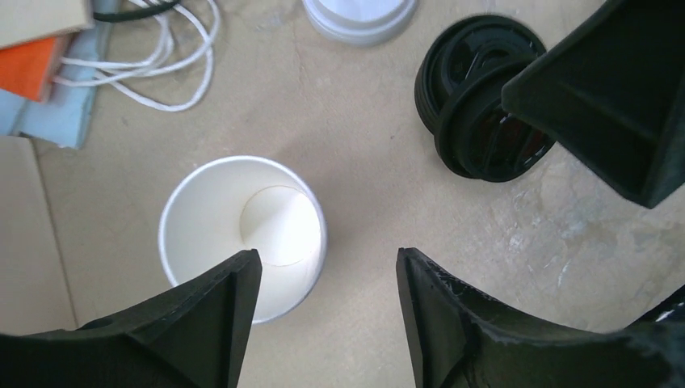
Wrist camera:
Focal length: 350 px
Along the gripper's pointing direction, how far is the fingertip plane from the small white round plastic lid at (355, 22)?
17.6 cm

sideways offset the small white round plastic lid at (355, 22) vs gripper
Right by 1.4 cm

